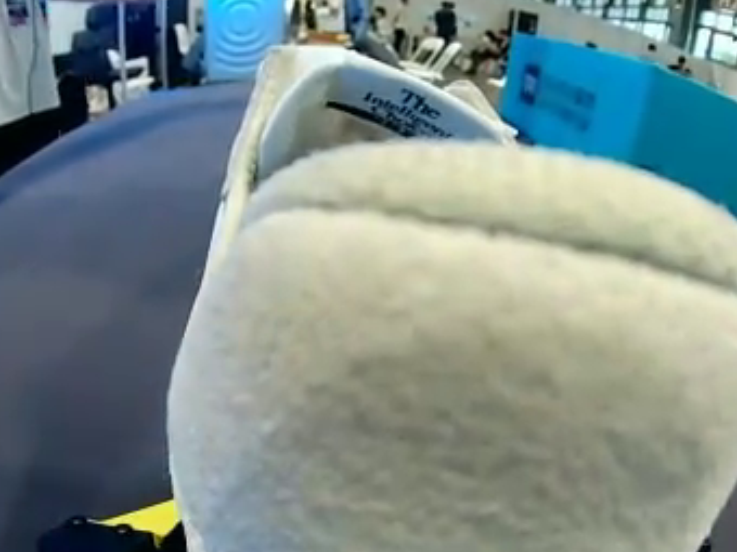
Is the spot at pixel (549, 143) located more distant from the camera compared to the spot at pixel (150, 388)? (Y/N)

Y.

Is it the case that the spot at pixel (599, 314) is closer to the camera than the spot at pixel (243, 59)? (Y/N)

Y.

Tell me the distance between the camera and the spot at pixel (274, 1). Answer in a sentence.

It's 261.1cm away.

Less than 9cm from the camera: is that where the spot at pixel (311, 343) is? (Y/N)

Y.

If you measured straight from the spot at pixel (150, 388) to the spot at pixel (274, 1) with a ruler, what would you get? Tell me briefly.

314.9cm

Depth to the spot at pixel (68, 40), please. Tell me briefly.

Roughly 312.4cm from the viewpoint.

